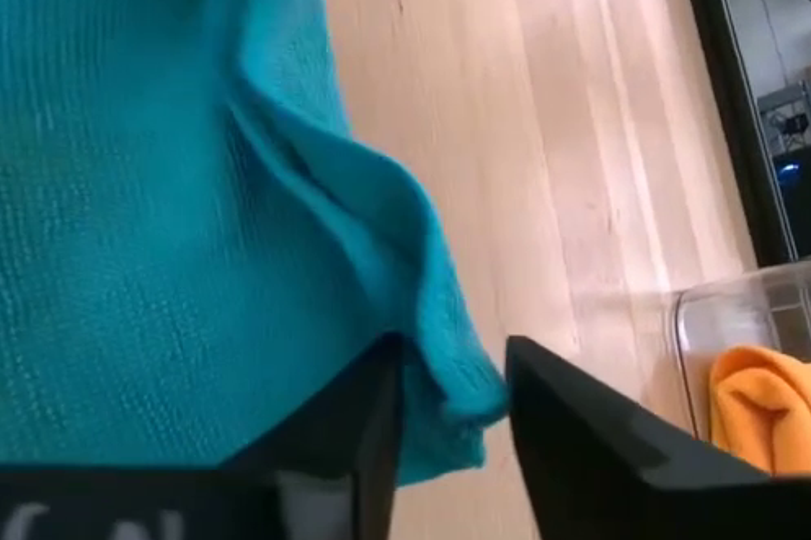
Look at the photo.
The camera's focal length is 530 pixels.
Relative to my fingers, the turquoise towel seen at column 160, row 248 is on my left.
The lateral offset of the orange towel seen at column 784, row 411 from the gripper fingertips is 17.0 cm to the right.
The z-distance from the camera to the orange towel seen at column 784, row 411 is 25.4 cm.
Measured along the approach axis, the fingertips are short of the turquoise towel seen at column 160, row 248 by 0.8 cm.
According to the wrist camera, the turquoise towel seen at column 160, row 248 sits relative to the claw's center line at 2.1 cm up.
